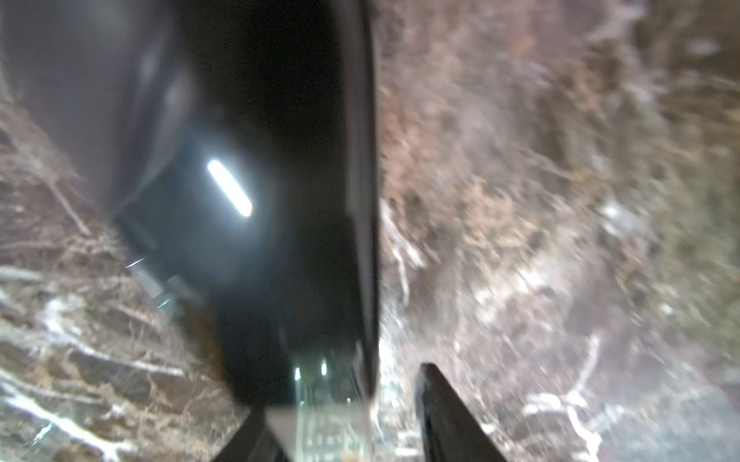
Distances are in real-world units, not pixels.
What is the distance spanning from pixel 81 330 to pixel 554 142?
18.5 centimetres

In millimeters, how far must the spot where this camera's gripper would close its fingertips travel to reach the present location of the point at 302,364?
33

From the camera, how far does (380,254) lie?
0.309 feet

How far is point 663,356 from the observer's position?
0.124 metres

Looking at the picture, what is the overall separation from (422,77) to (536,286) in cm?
8.7

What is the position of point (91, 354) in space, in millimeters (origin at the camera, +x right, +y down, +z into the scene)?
(-114, 49, 108)

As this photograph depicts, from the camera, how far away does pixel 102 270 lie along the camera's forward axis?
0.092m

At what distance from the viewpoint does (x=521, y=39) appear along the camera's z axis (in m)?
0.070

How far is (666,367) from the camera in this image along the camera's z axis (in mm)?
128

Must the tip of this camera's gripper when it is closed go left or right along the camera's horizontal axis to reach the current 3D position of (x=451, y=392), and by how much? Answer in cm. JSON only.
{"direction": "right", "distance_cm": 2.7}

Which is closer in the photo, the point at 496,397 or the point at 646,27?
the point at 646,27

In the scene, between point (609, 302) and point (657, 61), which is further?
point (609, 302)

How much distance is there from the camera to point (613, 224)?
0.094 m

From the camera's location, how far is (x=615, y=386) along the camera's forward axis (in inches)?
5.21

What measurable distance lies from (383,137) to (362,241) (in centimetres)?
3.3

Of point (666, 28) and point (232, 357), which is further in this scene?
point (232, 357)

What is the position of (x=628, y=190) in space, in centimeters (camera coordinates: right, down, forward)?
(9.1, -1.3, 8.9)

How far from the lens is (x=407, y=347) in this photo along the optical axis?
0.115m

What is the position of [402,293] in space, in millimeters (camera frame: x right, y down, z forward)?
(15, 24, 103)

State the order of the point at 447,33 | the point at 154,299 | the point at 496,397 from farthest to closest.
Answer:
the point at 496,397 → the point at 154,299 → the point at 447,33

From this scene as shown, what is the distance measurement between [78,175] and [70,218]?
0.015 meters

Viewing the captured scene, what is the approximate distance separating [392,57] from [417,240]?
0.054 metres

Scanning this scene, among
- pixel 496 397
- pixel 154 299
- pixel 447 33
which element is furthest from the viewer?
pixel 496 397

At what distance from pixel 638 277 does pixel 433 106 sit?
109 millimetres

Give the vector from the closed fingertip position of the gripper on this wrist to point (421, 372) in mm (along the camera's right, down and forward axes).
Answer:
(27, 13, 27)

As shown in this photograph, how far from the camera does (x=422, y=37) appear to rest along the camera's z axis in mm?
69

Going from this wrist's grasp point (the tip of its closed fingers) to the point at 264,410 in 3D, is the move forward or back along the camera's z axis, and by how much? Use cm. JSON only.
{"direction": "forward", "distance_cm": 3.2}
